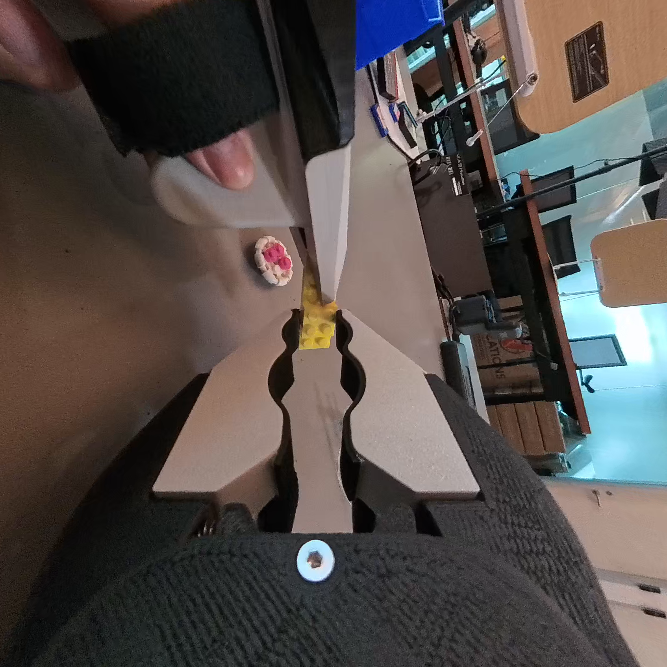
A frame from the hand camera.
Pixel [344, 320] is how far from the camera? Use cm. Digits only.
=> 12.2
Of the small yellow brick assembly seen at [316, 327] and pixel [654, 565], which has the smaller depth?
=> small yellow brick assembly seen at [316, 327]
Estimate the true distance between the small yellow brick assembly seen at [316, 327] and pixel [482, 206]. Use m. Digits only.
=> 2.168
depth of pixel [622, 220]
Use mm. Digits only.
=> 2914
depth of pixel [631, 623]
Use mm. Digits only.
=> 3252
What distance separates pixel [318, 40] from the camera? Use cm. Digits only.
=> 7.3
